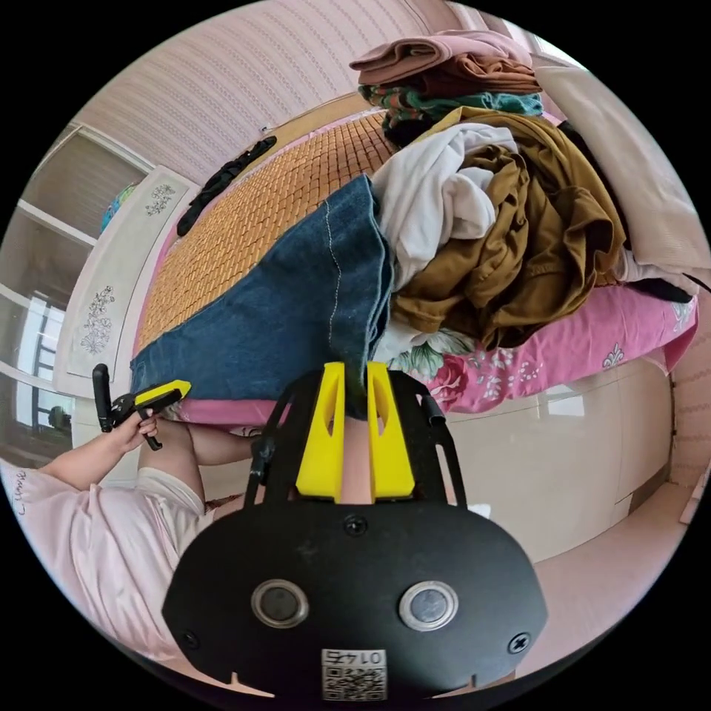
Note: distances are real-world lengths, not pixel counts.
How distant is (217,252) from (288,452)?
63.4 centimetres

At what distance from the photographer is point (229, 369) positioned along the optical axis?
1.011 feet

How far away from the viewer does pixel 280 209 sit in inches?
14.94

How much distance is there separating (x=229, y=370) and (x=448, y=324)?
0.33 meters

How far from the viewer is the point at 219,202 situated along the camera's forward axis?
61.6cm

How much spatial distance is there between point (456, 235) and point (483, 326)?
0.08 m

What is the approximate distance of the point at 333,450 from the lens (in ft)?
0.23

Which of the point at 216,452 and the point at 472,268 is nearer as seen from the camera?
the point at 472,268

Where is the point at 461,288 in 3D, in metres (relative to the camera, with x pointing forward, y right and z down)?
(0.160, 0.089, -0.065)

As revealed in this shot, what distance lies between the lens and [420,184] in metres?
0.12

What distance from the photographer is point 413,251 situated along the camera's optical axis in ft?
0.47

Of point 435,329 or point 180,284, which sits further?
point 180,284

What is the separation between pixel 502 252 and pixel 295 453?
7.36 inches

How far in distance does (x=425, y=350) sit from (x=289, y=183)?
1.784 ft

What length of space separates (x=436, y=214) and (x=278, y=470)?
0.19m

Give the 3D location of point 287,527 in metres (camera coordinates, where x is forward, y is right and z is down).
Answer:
(0.042, -0.018, 0.043)

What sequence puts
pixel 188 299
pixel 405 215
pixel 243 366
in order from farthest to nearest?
pixel 188 299 > pixel 243 366 > pixel 405 215

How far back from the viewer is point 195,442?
0.52m

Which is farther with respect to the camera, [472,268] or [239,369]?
[239,369]

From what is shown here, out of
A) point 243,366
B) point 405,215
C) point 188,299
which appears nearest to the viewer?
point 405,215

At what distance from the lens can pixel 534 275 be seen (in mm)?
119

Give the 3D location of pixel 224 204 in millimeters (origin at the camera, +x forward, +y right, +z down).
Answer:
(574, -527, -627)

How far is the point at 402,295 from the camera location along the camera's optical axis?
7.22 inches
